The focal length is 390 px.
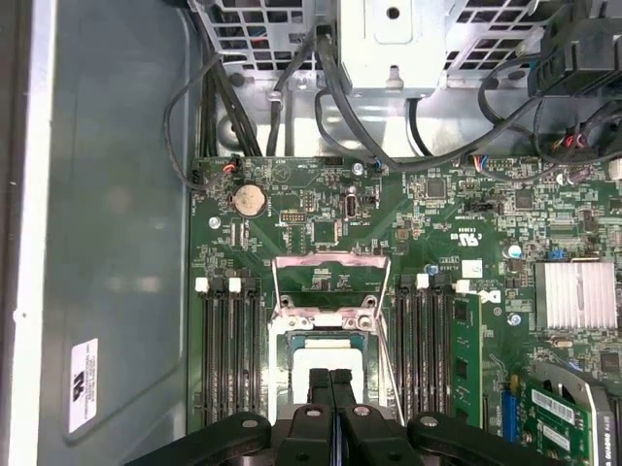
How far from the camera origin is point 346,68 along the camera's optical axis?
0.176 m

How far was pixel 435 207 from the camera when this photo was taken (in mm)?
253

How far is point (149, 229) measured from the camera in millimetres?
197

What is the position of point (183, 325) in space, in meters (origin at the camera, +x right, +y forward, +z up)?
(-0.079, 0.242, -0.056)

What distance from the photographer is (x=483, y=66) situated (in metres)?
0.260

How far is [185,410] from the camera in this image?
9.68 inches

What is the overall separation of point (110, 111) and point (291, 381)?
0.180 metres

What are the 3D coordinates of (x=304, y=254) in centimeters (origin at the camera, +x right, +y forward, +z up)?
(-0.3, 25.2, -1.1)

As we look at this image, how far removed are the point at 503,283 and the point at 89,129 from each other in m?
0.244

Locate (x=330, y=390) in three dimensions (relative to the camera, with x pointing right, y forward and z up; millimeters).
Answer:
(8, 137, -55)

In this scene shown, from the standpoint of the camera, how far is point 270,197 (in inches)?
10.03

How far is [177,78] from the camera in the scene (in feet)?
0.779

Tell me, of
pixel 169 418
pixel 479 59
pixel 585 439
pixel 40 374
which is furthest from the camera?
pixel 479 59

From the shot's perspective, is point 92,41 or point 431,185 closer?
point 92,41

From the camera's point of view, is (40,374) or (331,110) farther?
(331,110)

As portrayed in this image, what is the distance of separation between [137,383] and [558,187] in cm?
27.7

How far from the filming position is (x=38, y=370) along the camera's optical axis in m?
0.103

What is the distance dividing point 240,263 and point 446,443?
17.7 cm

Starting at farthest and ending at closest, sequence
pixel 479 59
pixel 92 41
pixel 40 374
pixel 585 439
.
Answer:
pixel 479 59
pixel 585 439
pixel 92 41
pixel 40 374

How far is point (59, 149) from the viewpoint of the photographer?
0.380 feet

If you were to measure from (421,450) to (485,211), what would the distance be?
0.608 feet

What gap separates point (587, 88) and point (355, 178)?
0.134m

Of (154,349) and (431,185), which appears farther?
(431,185)
